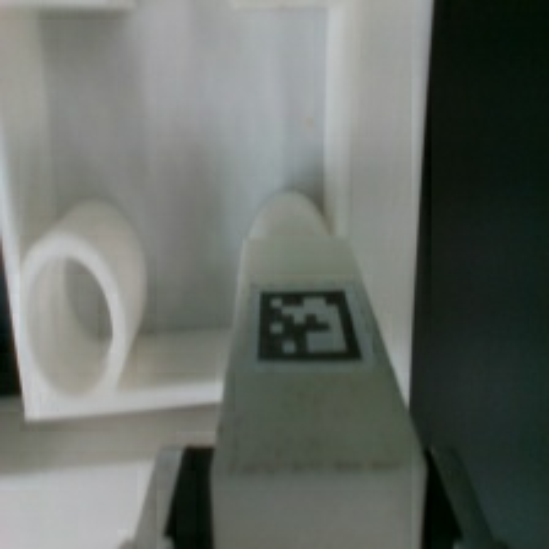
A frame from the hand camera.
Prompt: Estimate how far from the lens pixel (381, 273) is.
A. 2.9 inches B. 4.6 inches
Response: B

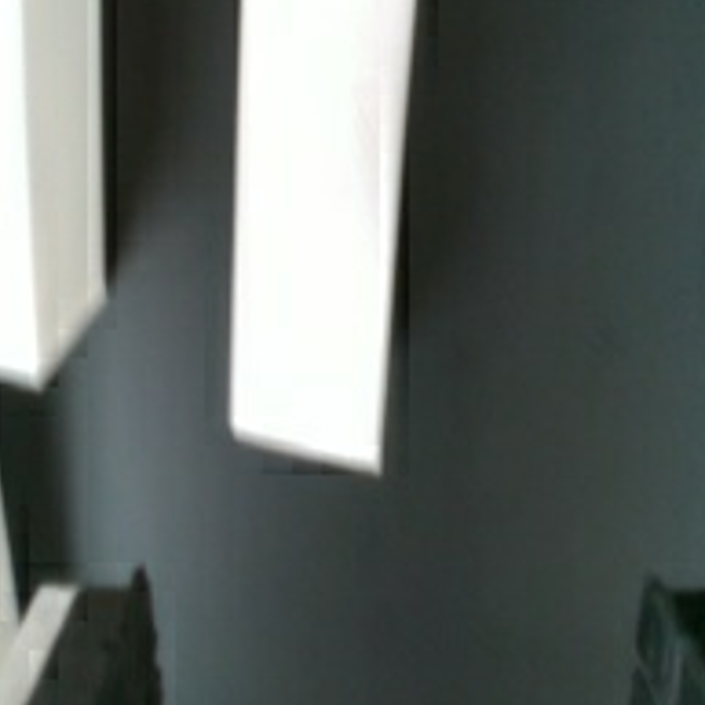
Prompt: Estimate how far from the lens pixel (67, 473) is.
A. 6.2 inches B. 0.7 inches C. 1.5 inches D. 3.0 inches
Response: A

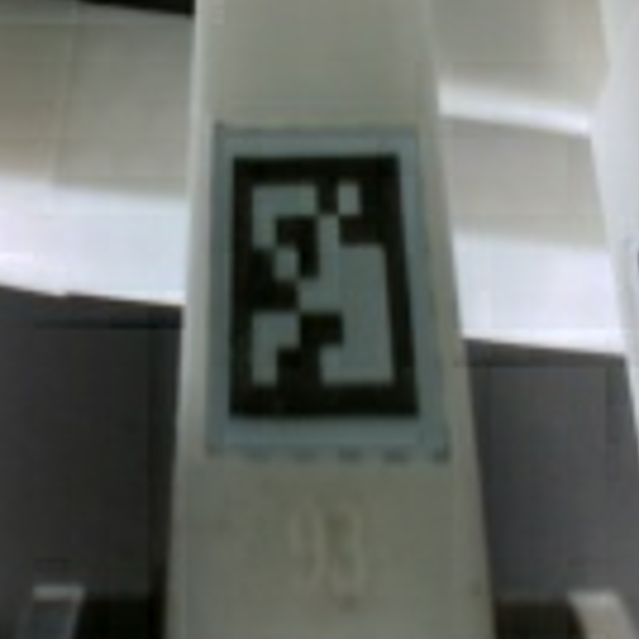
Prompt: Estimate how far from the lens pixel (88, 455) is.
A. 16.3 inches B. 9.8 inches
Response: B

